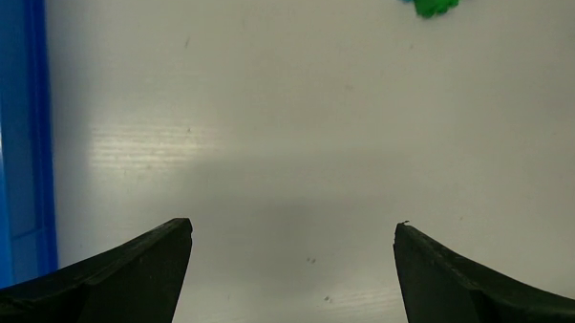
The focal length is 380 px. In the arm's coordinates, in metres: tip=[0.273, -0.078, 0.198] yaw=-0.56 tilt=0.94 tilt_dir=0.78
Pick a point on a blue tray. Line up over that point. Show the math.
Blue tray: pixel (29, 244)
Going straight down, the gripper lands at: (235, 211)
Error right in the picture ≈ -0.133 m
Error up in the picture ≈ -0.018 m
Picture right, in the arm's axes = (cos(yaw), sin(yaw)) = (cos(-0.56), sin(-0.56)) = (0.847, -0.531)
Picture up, in the arm's axes = (-sin(yaw), cos(yaw)) = (0.531, 0.847)
Move = error right · picture right + error up · picture up = -0.133 · (0.847, -0.531) + (-0.018) · (0.531, 0.847) = (-0.122, 0.055) m
Target = tip + move = (0.273, -0.078) + (-0.122, 0.055) = (0.151, -0.023) m
Distance to move = √((-0.122)² + 0.055²) = 0.134 m
Already lined up (within 0.02 m)? 0.134 ≥ 0.02, so no
